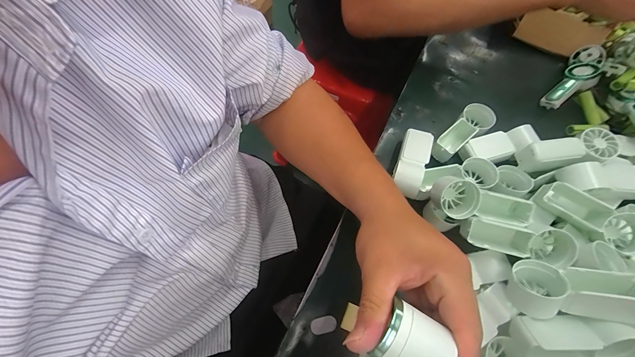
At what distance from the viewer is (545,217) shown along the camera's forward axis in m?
0.315

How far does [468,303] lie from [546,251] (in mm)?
179

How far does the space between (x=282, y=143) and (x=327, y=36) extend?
1.547 ft

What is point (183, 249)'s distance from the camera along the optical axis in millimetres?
283

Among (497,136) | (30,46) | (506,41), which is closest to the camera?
(30,46)

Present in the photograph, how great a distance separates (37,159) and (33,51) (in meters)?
0.048

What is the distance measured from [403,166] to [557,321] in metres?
0.195

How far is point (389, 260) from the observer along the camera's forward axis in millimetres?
192

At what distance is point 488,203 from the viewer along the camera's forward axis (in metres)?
0.316

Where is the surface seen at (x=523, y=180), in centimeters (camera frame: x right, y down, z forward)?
(24.4, 0.2, 33.3)

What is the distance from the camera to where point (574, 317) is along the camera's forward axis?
24.5 centimetres

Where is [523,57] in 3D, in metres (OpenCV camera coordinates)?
(0.335, -0.197, 0.456)

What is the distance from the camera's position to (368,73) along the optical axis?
62.3 centimetres

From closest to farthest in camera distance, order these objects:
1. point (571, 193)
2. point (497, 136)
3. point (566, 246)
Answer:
1. point (566, 246)
2. point (571, 193)
3. point (497, 136)

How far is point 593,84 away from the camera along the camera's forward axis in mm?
403

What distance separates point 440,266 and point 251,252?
0.252 meters

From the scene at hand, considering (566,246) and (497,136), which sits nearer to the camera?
(566,246)

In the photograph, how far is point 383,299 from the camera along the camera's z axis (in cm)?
18.4

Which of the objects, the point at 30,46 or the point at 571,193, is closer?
the point at 30,46

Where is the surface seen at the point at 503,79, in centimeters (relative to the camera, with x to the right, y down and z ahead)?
(28.9, -15.4, 43.7)

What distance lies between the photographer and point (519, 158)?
0.333m

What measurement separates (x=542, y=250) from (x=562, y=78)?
0.292m

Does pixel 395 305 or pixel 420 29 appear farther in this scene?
pixel 420 29
